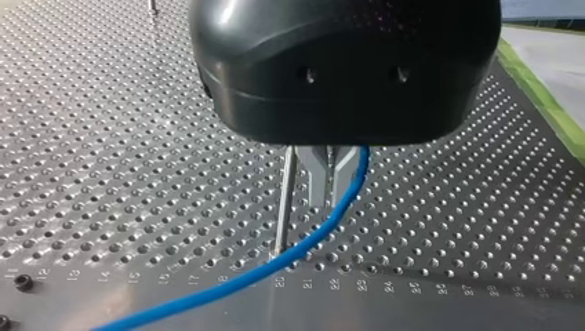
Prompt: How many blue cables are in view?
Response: One.

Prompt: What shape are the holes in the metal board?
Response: Round.

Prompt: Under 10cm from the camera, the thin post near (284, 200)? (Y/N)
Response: N.

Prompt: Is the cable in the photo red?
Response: No, it's blue.

